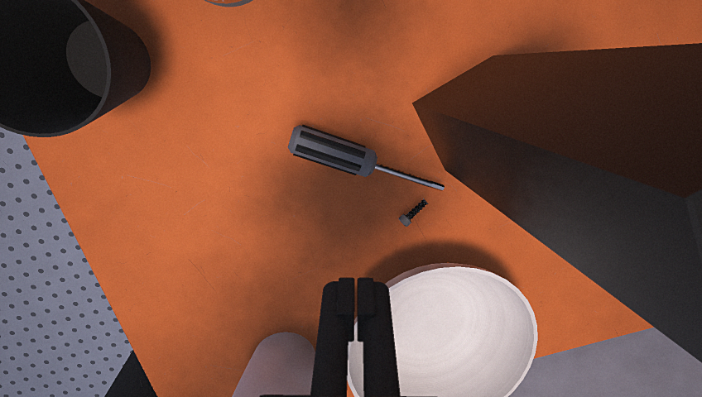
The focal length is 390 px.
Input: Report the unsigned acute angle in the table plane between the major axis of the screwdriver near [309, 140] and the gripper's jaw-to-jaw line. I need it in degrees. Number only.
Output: 20
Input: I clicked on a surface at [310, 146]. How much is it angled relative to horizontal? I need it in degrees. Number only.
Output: 8
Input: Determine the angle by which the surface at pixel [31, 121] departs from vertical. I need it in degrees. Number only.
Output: 7
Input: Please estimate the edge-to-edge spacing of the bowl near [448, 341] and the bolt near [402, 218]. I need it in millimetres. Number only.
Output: 31
